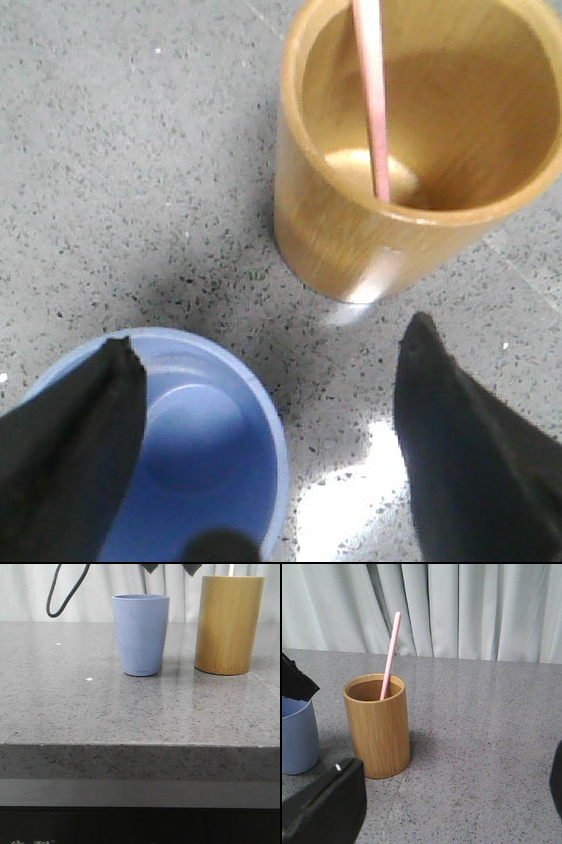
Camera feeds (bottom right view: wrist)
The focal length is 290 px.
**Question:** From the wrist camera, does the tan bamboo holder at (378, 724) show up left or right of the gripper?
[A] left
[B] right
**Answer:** A

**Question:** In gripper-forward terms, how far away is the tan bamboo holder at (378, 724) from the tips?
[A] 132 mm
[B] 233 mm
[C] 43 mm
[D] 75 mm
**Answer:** B

